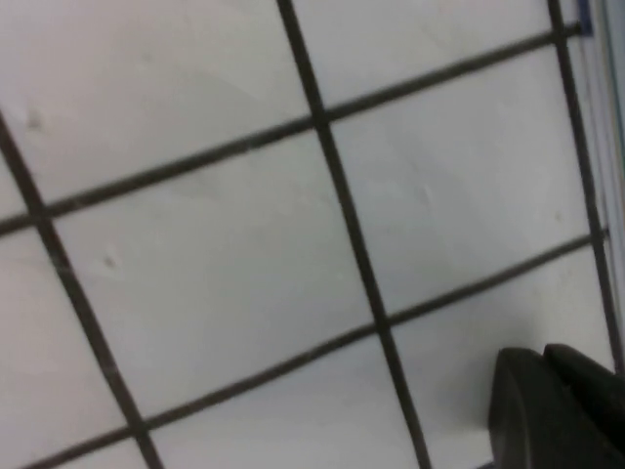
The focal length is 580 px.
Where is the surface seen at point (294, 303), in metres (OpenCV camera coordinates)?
(-0.009, 0.032, 0.278)

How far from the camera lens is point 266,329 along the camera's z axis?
0.277 metres

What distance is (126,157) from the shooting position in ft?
0.812

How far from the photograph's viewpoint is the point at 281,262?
0.892 feet

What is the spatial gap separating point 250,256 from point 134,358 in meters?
0.069

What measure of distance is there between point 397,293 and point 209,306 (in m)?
0.091

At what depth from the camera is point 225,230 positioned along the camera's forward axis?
0.263m

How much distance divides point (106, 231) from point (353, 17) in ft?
0.462

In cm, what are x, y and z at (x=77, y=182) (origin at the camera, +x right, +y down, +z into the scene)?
(-9.8, -2.3, 24.5)

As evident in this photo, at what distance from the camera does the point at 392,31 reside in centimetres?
26.1

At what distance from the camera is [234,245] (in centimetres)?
26.5

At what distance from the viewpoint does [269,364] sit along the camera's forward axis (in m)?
0.281

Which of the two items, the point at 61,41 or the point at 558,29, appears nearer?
the point at 61,41

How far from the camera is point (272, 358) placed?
11.04 inches

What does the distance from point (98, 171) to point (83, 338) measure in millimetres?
74

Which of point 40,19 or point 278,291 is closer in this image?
point 40,19

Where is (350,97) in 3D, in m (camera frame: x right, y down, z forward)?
(0.016, -0.063, 0.262)

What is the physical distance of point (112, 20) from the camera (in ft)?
0.775

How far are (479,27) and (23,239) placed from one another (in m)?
0.220
